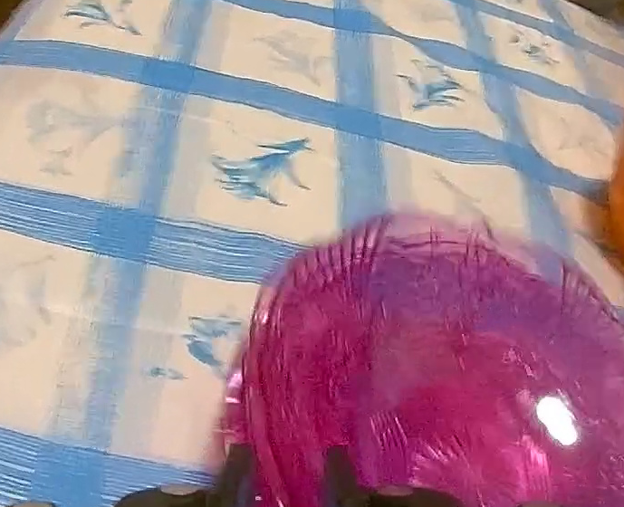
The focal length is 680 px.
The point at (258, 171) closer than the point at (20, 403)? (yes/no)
No
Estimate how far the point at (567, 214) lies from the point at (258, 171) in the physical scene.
Approx. 19.4 centimetres
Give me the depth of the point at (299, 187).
Approx. 34.2 centimetres
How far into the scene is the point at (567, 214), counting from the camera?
Approx. 39.8 centimetres
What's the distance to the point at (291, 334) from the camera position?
Approx. 22.2 centimetres
